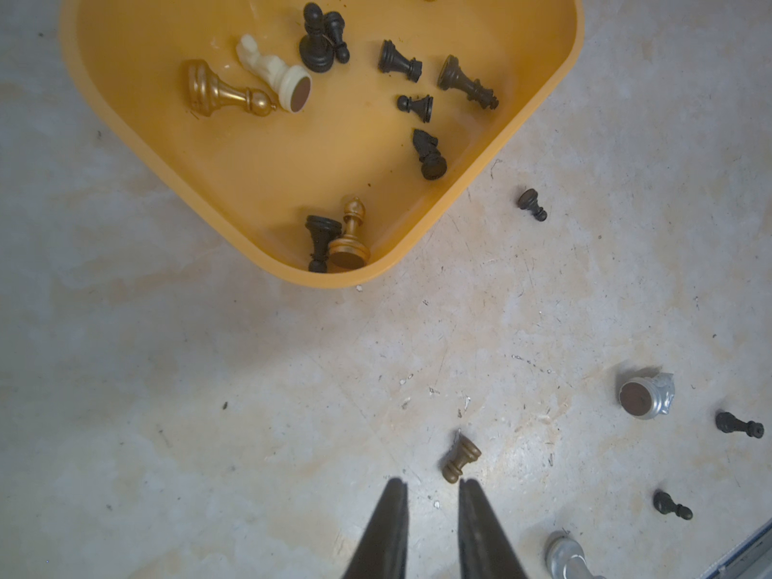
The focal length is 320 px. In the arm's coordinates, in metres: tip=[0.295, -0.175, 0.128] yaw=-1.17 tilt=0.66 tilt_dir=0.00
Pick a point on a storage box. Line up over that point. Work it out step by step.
Storage box: at (276, 164)
Where the gripper would land: (366, 410)
Offset right in the image ≈ -0.059 m
Offset up in the image ≈ 0.140 m
Image right, in the arm's axes = (cos(yaw), sin(yaw)) = (cos(-1.17), sin(-1.17)) = (0.390, -0.921)
Image up, in the arm's axes = (-sin(yaw), cos(yaw)) = (0.921, 0.390)
Move = offset right × image right + offset up × image up = -0.059 × (0.390, -0.921) + 0.140 × (0.921, 0.390) = (0.106, 0.109) m
New position = tip + move = (0.295, -0.175) + (0.106, 0.109) = (0.401, -0.066) m
Distance to move = √(0.106² + 0.109²) = 0.152 m
Lined up before the move (within 0.02 m)? 0.152 ≥ 0.02, so no
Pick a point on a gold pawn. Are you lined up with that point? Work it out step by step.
Gold pawn: at (222, 93)
Where the gripper would land: (366, 410)
Offset right in the image ≈ -0.086 m
Offset up in the image ≈ 0.168 m
Image right, in the arm's axes = (cos(yaw), sin(yaw)) = (cos(-1.17), sin(-1.17)) = (0.390, -0.921)
Image up, in the arm's axes = (-sin(yaw), cos(yaw)) = (0.921, 0.390)
Move = offset right × image right + offset up × image up = -0.086 × (0.390, -0.921) + 0.168 × (0.921, 0.390) = (0.121, 0.145) m
New position = tip + move = (0.295, -0.175) + (0.121, 0.145) = (0.416, -0.030) m
Distance to move = √(0.121² + 0.145²) = 0.189 m
Lined up (within 0.02 m)? 0.189 ≥ 0.02, so no
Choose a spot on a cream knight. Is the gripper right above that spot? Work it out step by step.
Cream knight: at (272, 70)
Where the gripper would land: (366, 410)
Offset right in the image ≈ -0.061 m
Offset up in the image ≈ 0.184 m
Image right, in the arm's axes = (cos(yaw), sin(yaw)) = (cos(-1.17), sin(-1.17)) = (0.390, -0.921)
Image up, in the arm's axes = (-sin(yaw), cos(yaw)) = (0.921, 0.390)
Move = offset right × image right + offset up × image up = -0.061 × (0.390, -0.921) + 0.184 × (0.921, 0.390) = (0.146, 0.128) m
New position = tip + move = (0.295, -0.175) + (0.146, 0.128) = (0.441, -0.047) m
Distance to move = √(0.146² + 0.128²) = 0.194 m
Lined up (within 0.02 m)? 0.194 ≥ 0.02, so no
